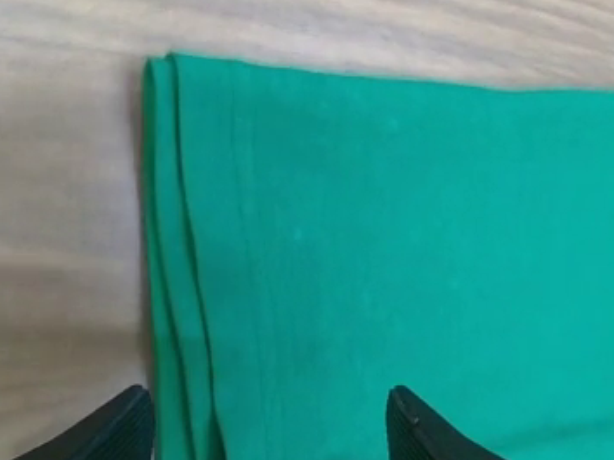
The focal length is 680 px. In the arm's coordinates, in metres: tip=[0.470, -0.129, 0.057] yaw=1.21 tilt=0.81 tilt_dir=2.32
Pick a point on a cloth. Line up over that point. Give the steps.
Cloth: at (599, 278)
Where the gripper would land: (207, 351)
Offset right in the picture ≈ 0.150 m
Offset up in the picture ≈ 0.011 m
Picture right, in the arm's axes = (cos(yaw), sin(yaw)) = (cos(1.21), sin(1.21)) = (0.353, 0.936)
Picture up, in the arm's axes = (-sin(yaw), cos(yaw)) = (-0.936, 0.353)
Move = offset right * picture right + offset up * picture up = 0.150 * (0.353, 0.936) + 0.011 * (-0.936, 0.353) = (0.043, 0.144) m
New position = tip + move = (0.470, -0.129) + (0.043, 0.144) = (0.513, 0.015) m
Length of the move = sqrt(0.043^2 + 0.144^2) = 0.150 m
Lined up before the move (within 0.02 m)? 0.150 >= 0.02, so no
